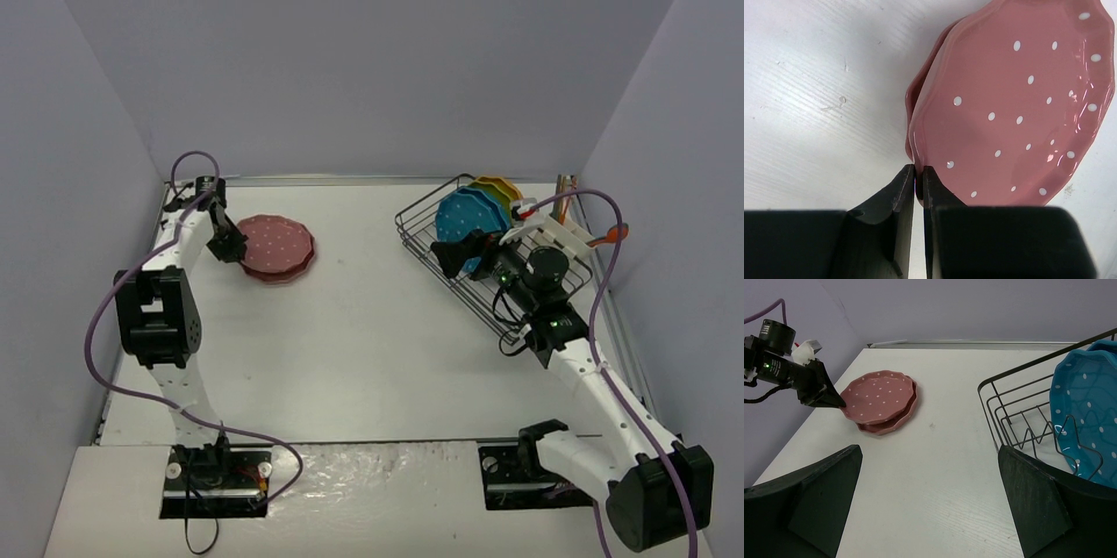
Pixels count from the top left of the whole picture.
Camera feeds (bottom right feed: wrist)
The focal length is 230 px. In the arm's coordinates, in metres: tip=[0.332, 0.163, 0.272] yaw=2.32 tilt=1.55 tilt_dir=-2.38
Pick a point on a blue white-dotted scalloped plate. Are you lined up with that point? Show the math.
Blue white-dotted scalloped plate: at (1085, 412)
Where the gripper would land if lowered straight down: (1000, 537)
Error right in the image ~ 0.151 m
Error up in the image ~ 0.119 m
Image right, in the arm's axes = (cos(yaw), sin(yaw)) = (cos(2.32), sin(2.32)) = (-0.681, 0.732)
Image up, in the arm's axes = (-sin(yaw), cos(yaw)) = (-0.732, -0.681)
Move = error right * image right + error up * image up = 0.151 * (-0.681, 0.732) + 0.119 * (-0.732, -0.681) = (-0.190, 0.029) m
Target = tip + move = (0.332, 0.163) + (-0.190, 0.029) = (0.142, 0.192) m
Distance to move = sqrt((-0.190)**2 + 0.029**2) = 0.192 m
Lined up (within 0.02 m)? 0.192 >= 0.02, so no
